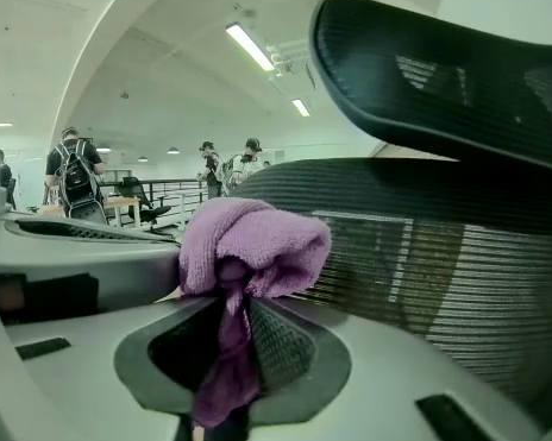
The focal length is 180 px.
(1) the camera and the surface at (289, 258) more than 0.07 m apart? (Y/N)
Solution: Y
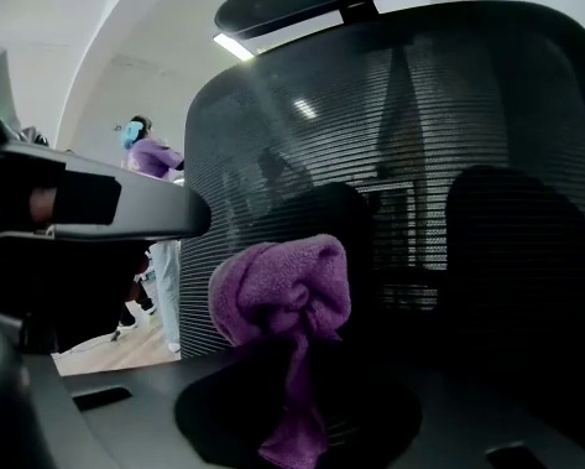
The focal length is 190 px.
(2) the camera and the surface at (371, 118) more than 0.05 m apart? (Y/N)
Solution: Y
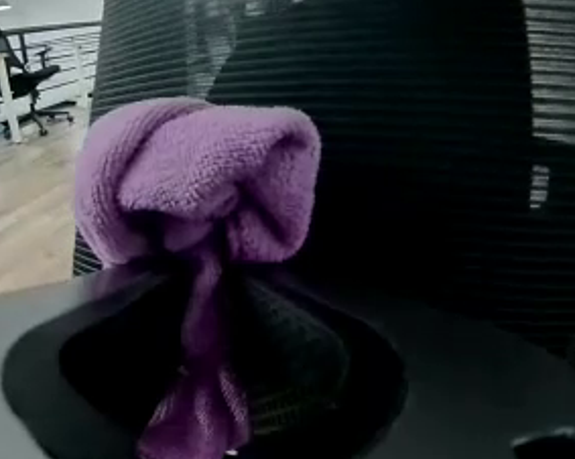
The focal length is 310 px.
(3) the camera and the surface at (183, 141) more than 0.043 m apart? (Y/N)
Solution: Y
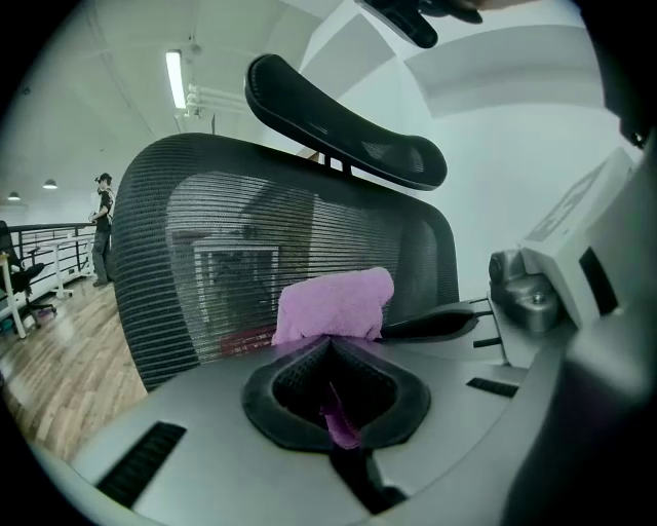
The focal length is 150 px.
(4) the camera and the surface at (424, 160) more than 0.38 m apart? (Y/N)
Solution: N
